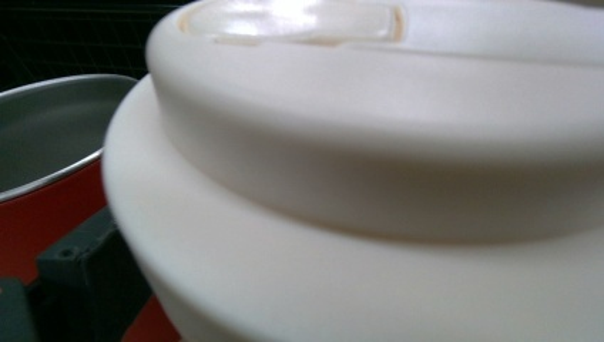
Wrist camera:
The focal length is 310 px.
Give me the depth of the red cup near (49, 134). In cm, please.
14 centimetres
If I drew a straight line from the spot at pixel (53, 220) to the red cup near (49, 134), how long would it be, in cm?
8 centimetres
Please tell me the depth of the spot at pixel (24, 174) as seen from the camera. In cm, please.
14 centimetres
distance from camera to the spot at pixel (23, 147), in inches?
5 inches
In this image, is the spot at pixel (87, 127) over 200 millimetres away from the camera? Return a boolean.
false
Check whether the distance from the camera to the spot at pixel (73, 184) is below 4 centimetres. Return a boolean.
false
